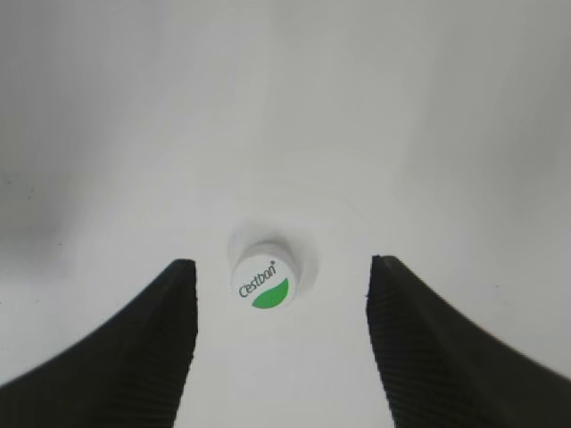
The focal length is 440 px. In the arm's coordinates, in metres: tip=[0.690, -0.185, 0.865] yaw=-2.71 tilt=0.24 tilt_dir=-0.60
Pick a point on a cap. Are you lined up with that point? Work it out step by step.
Cap: pixel (281, 295)
Spot straight below the gripper: (302, 216)
Offset right in the picture ≈ -0.009 m
Offset up in the picture ≈ -0.036 m
Picture right, in the arm's axes = (cos(yaw), sin(yaw)) = (cos(-2.71), sin(-2.71)) = (-0.908, -0.418)
Picture up, in the arm's axes = (-sin(yaw), cos(yaw)) = (0.418, -0.908)
Move = offset right × picture right + offset up × picture up = -0.009 × (-0.908, -0.418) + (-0.036) × (0.418, -0.908) = (-0.007, 0.036) m
New position = tip + move = (0.690, -0.185) + (-0.007, 0.036) = (0.683, -0.149) m
Distance to move = √((-0.007)² + 0.036²) = 0.037 m
Lined up (within 0.02 m)? 0.037 ≥ 0.02, so no
